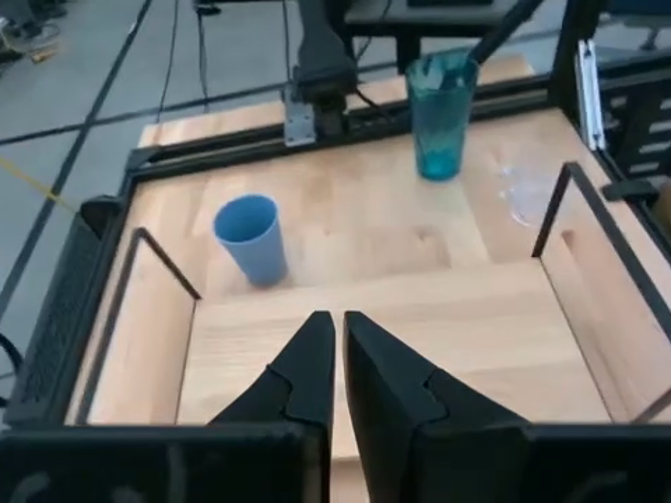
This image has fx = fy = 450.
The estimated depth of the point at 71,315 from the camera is 60.8 cm.
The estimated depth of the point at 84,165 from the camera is 242.8 cm.
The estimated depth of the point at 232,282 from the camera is 61.4 cm.
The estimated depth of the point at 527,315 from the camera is 47.7 cm.
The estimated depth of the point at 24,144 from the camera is 268.8 cm.
